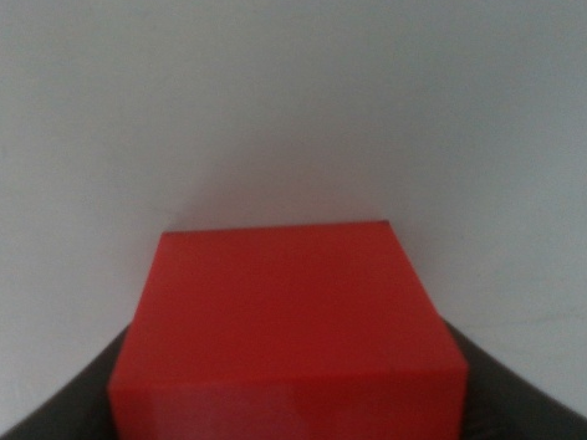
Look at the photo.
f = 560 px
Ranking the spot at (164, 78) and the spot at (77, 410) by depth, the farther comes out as the spot at (164, 78).
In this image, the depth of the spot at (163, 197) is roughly 0.115m.
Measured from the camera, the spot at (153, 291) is 0.101m away.
